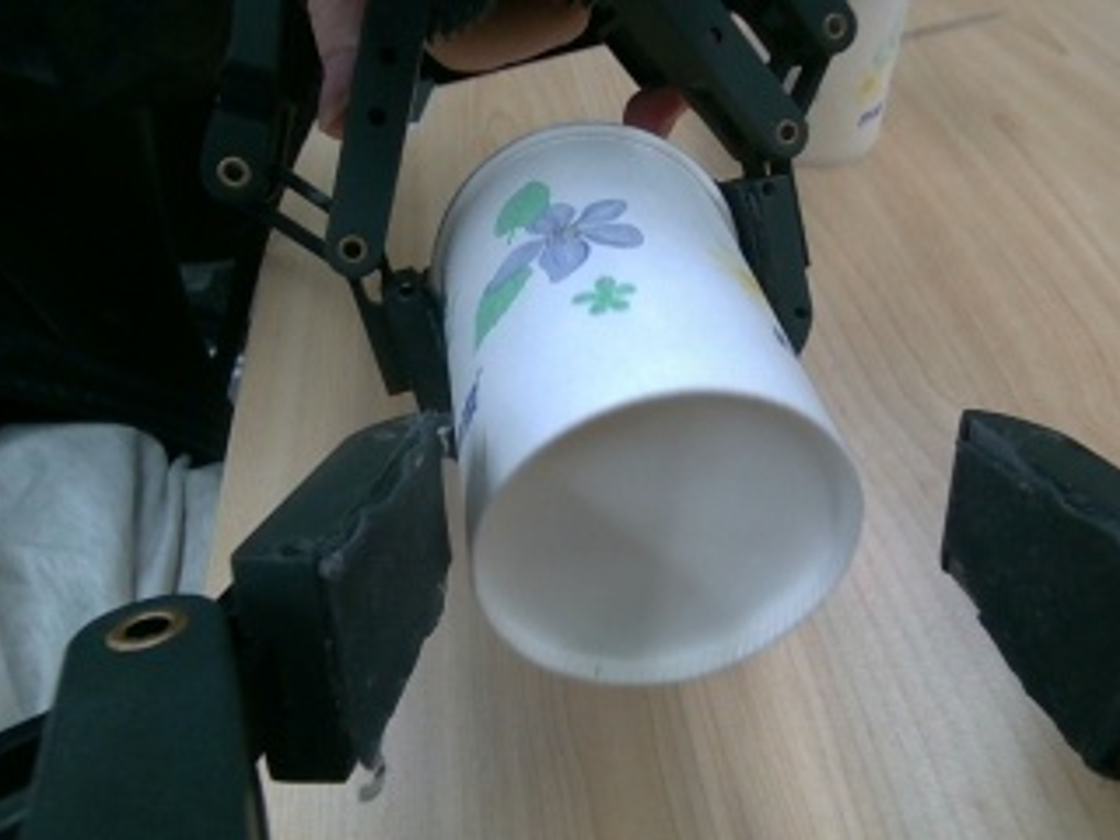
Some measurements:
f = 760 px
- Report the depth value at the paper cup at x=666, y=498.
- approximately 10.3 cm
- Longest visible extent of the paper cup at x=666, y=498?
- approximately 10.0 cm
